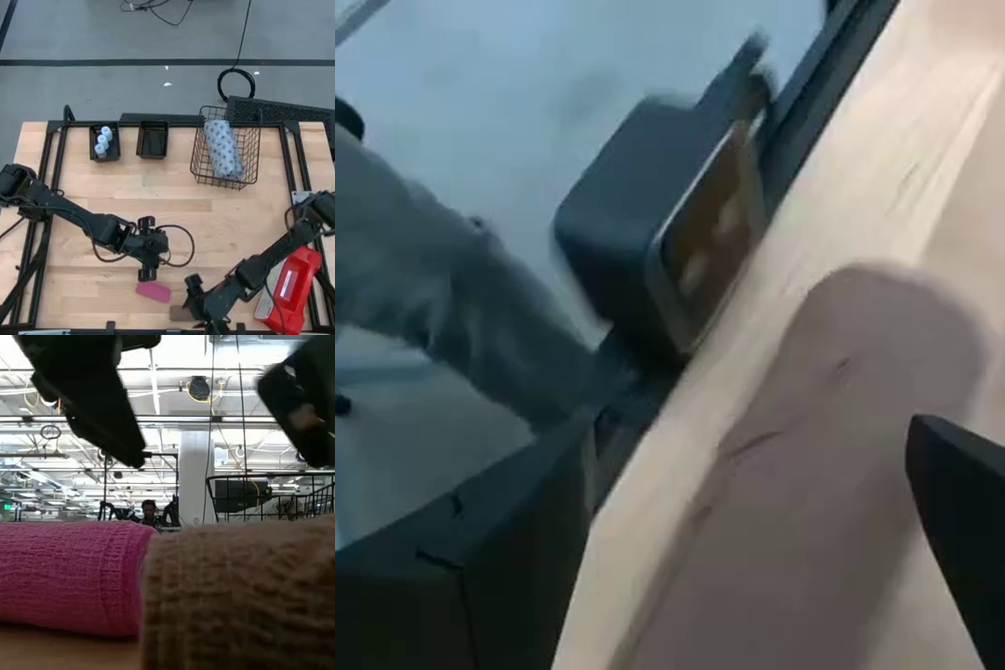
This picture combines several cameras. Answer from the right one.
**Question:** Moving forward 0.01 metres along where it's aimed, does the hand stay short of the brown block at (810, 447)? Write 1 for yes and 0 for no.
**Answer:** 1

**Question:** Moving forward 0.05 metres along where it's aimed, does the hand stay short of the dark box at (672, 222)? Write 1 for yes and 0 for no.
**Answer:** 0

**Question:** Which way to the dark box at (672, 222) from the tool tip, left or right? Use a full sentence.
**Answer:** The dark box at (672, 222) is positioned to the gripper's left.

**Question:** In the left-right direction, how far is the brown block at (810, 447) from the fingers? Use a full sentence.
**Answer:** Relative to the jaws, the side-to-side position of the brown block at (810, 447) is 0.016 metres right.

